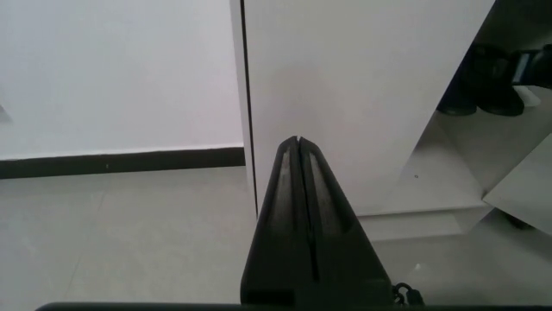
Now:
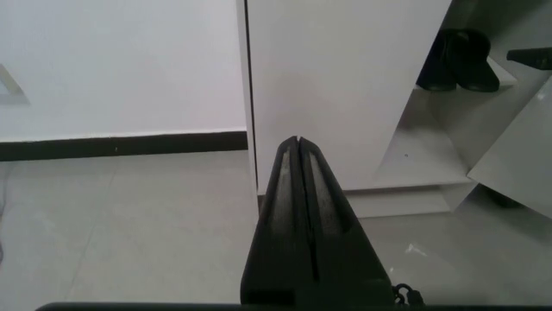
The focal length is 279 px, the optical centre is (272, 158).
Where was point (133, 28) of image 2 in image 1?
[122, 41]
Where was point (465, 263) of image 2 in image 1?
[479, 293]
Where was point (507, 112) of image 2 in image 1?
[532, 137]
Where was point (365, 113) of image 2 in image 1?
[378, 143]
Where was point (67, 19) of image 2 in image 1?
[49, 32]
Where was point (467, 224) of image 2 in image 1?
[481, 248]
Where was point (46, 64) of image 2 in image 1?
[28, 79]
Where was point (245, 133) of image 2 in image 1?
[243, 148]
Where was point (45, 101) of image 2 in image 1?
[29, 118]
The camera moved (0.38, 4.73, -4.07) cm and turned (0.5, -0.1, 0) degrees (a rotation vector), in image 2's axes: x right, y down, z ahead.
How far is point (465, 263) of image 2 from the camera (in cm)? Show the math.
Same point in image 1: (479, 293)
Lens distortion: too large to triangulate
Depth: about 56.0 cm
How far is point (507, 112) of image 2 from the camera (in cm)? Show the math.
Same point in image 1: (532, 137)
Lens distortion: too large to triangulate
Depth: about 44.6 cm
